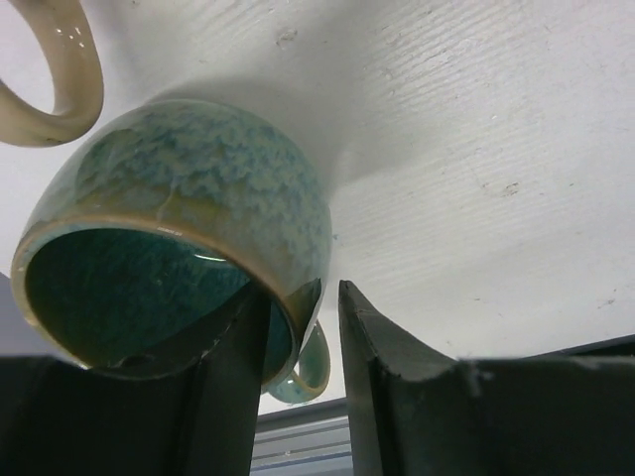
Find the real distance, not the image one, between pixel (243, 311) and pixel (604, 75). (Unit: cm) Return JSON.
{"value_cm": 15.7}
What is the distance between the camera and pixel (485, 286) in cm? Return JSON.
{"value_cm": 21.8}
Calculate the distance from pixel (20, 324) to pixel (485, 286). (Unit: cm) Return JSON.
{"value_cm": 31.1}
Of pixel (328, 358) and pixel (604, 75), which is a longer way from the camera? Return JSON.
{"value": "pixel (328, 358)"}
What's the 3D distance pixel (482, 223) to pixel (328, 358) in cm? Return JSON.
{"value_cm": 10.1}
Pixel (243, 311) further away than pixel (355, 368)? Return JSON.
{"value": true}
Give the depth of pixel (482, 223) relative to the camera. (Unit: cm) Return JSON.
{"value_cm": 19.2}
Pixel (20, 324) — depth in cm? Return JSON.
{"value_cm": 27.3}
